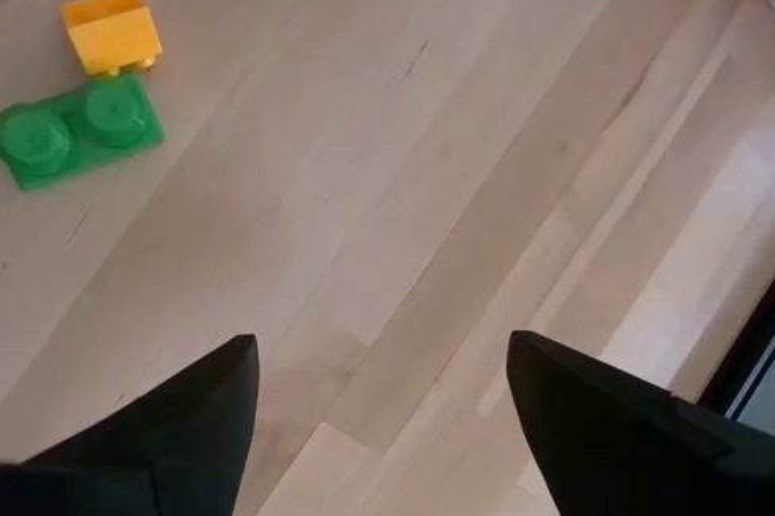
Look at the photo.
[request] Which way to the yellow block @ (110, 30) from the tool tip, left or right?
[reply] left
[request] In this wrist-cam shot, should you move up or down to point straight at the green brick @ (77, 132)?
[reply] up
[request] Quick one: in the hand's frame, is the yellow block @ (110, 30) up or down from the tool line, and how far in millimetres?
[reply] up 74 mm
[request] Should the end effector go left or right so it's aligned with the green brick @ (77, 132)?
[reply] left
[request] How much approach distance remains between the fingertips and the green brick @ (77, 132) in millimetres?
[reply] 117 mm
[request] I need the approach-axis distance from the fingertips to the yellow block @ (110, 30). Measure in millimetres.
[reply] 126 mm
